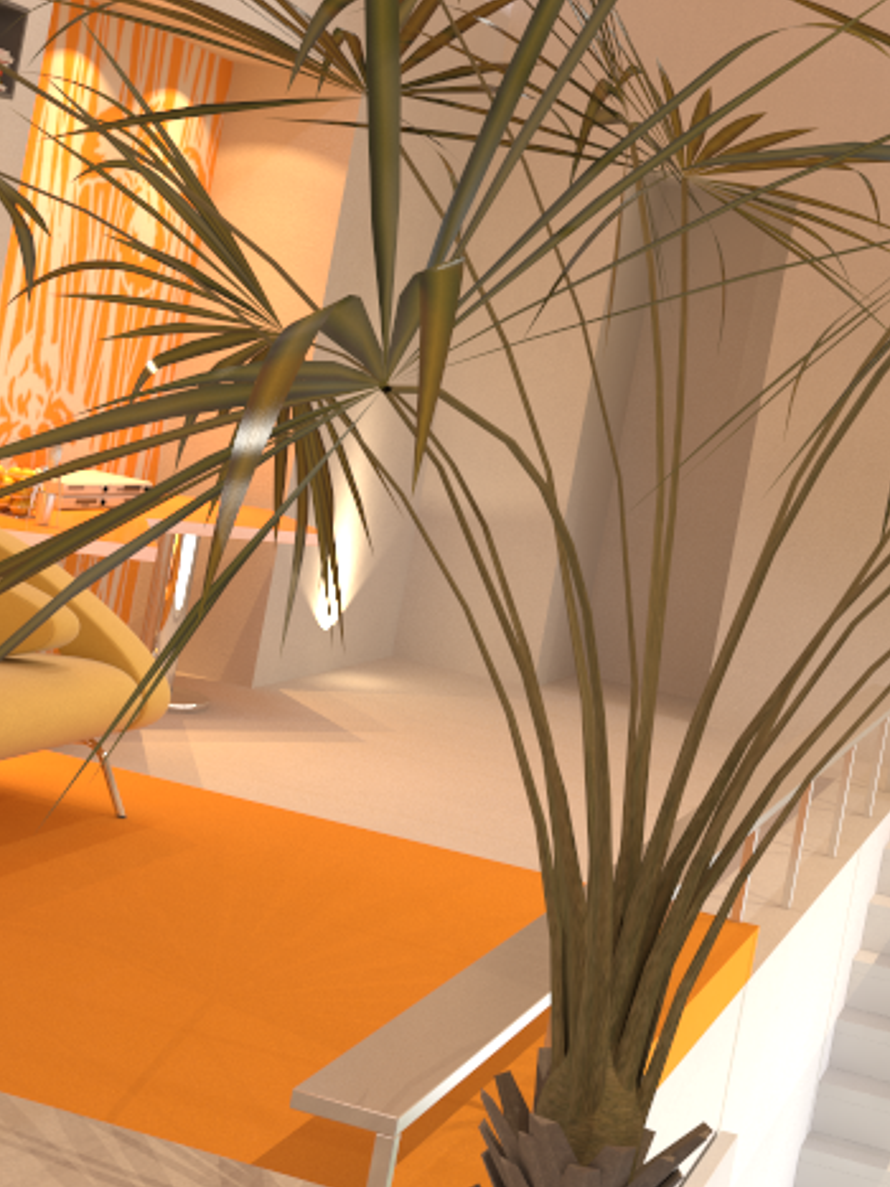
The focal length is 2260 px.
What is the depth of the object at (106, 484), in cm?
845.6
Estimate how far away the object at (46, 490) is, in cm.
737.7
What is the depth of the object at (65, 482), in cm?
811.2
